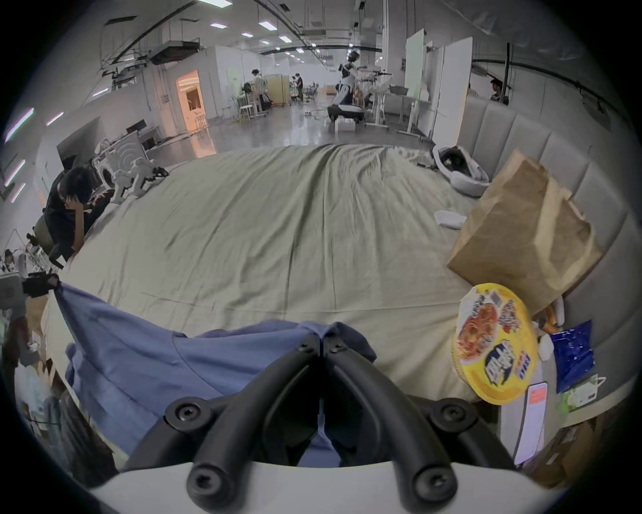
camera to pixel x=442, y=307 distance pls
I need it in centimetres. It's about 27.0 centimetres away.
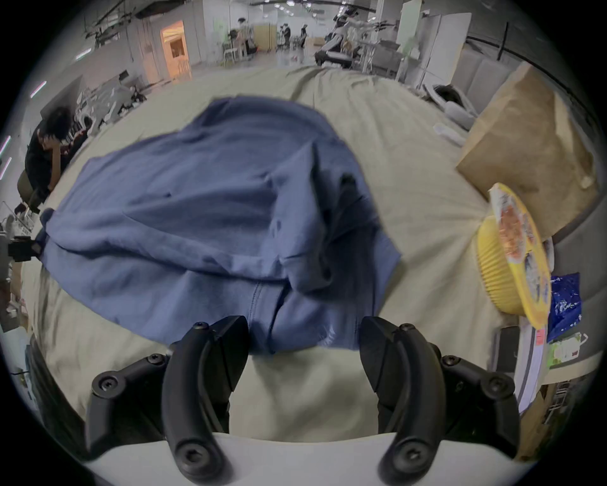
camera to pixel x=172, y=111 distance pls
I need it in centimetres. It's about 27.7 centimetres away.
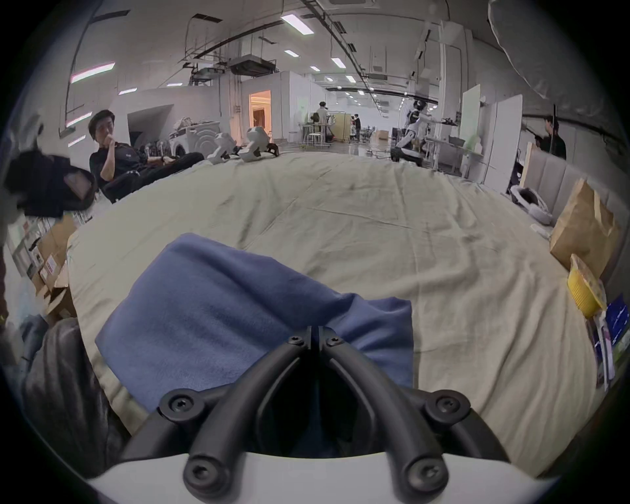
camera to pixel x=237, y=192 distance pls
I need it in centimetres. It's about 39.9 centimetres away.
